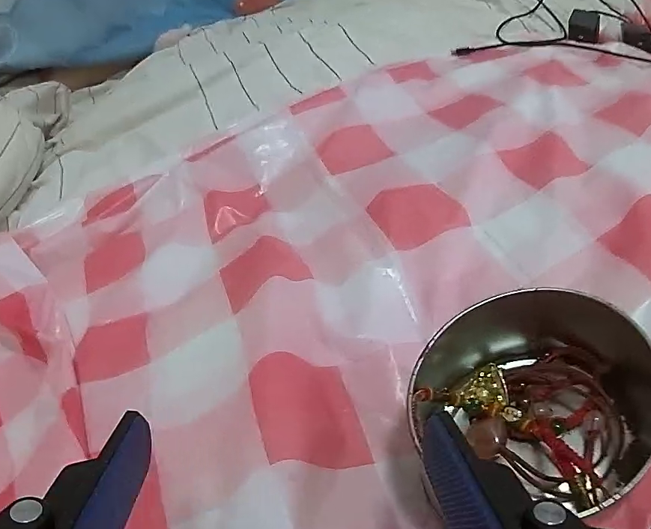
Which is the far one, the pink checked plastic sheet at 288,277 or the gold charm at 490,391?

the pink checked plastic sheet

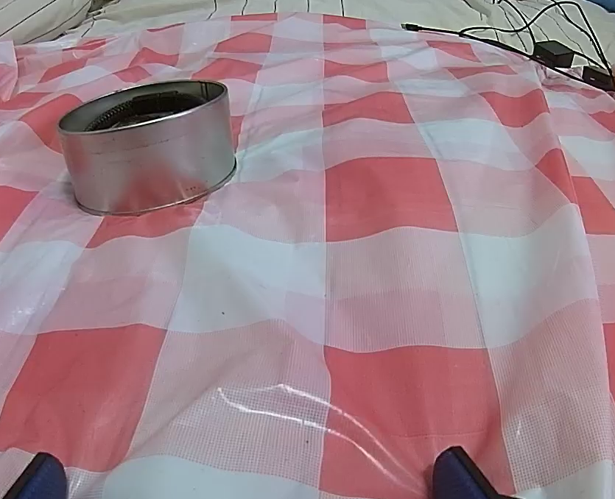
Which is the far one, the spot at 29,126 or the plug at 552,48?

the plug at 552,48

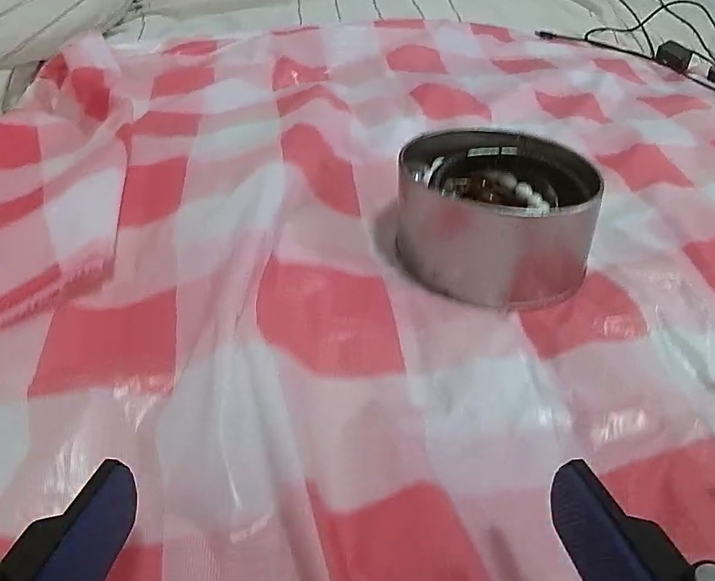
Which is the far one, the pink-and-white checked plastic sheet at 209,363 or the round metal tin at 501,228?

the round metal tin

